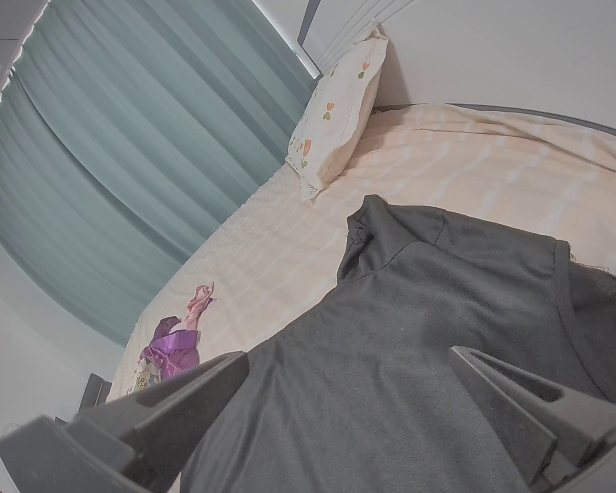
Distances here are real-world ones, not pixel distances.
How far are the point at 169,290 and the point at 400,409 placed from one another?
4.499ft

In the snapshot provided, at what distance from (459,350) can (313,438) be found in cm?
18.0

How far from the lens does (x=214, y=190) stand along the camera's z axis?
1.462 metres

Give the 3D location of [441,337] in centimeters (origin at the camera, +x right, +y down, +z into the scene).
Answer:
(10.8, 7.6, 15.3)

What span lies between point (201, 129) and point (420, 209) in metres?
1.465

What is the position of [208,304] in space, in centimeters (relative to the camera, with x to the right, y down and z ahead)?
(-27.5, 15.7, 57.6)

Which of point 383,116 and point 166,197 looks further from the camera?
point 166,197

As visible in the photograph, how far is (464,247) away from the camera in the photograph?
18.0cm

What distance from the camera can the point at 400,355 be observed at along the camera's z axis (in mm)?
170

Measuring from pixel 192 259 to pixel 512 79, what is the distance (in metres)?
1.439

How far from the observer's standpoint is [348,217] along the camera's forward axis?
0.340 metres

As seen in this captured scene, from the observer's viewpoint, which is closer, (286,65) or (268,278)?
(268,278)

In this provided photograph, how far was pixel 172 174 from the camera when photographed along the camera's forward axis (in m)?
1.346

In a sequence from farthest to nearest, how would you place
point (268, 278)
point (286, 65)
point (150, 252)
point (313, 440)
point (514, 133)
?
point (150, 252) → point (286, 65) → point (268, 278) → point (514, 133) → point (313, 440)

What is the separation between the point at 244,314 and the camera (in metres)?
0.409

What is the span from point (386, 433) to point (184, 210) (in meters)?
1.694

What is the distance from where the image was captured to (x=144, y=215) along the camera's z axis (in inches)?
56.44

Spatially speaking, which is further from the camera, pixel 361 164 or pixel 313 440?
pixel 361 164

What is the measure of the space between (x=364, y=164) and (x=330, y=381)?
1.424 ft

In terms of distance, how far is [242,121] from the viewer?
1274mm

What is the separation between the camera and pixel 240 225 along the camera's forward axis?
2.865 feet

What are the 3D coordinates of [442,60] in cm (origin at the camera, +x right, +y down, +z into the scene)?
(23.2, -34.2, 27.6)

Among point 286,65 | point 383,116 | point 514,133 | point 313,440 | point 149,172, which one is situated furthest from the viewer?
point 149,172
